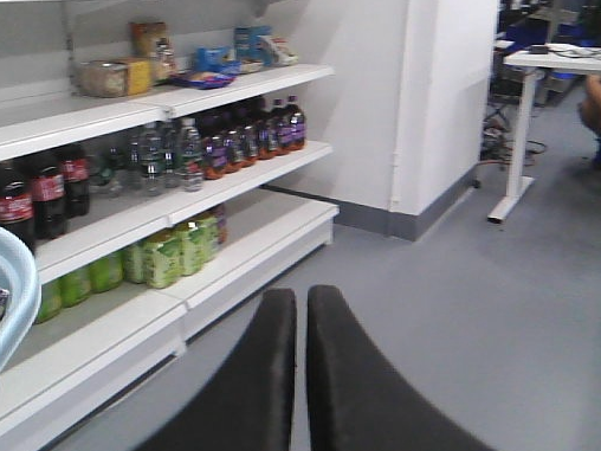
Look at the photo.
farther from viewpoint the surface at x=354, y=363 vs the surface at x=480, y=270	The surface at x=480, y=270
the surface at x=318, y=133 z distance from camera	2.5 metres
less depth (the surface at x=504, y=290 vs the surface at x=8, y=195)	The surface at x=8, y=195
the surface at x=170, y=372 camera depth	1.7 metres
the surface at x=457, y=211 observed depth	2.7 metres
